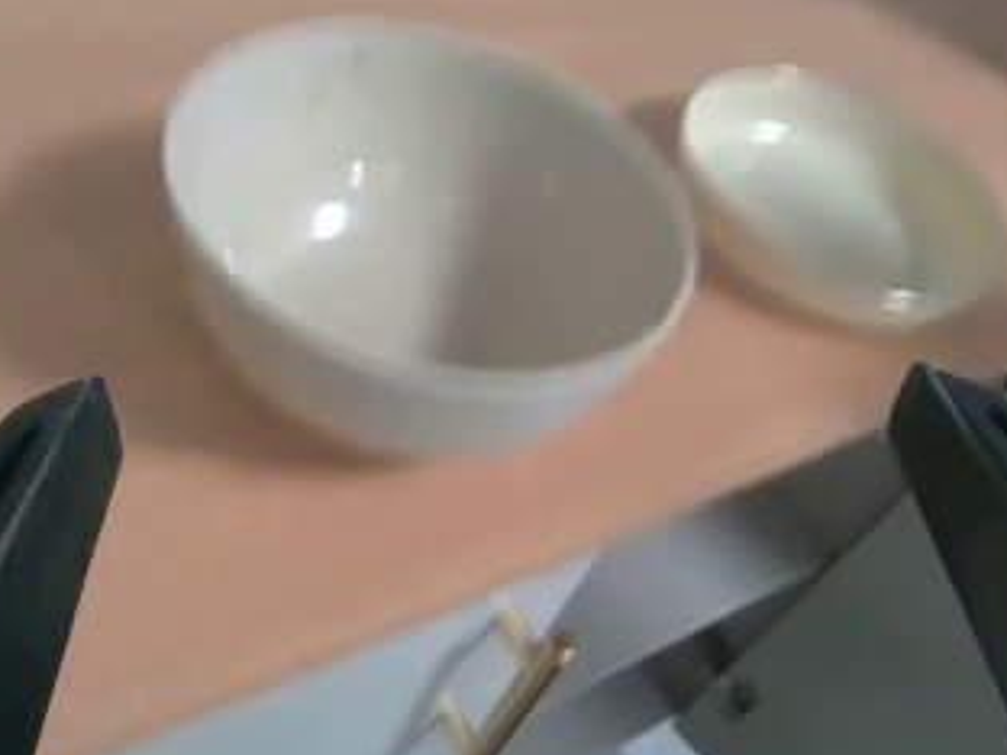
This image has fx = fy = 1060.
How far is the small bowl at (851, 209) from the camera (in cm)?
44.2
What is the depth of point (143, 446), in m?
0.320
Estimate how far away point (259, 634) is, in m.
0.298
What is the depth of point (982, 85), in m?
0.594
